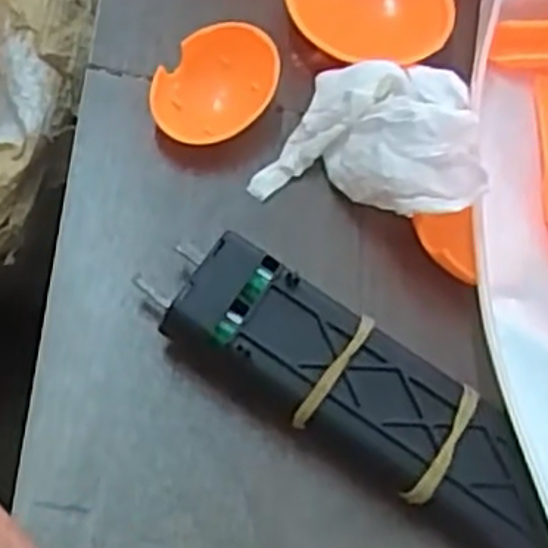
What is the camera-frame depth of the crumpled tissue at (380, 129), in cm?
26.6
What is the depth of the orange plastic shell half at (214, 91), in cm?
28.2
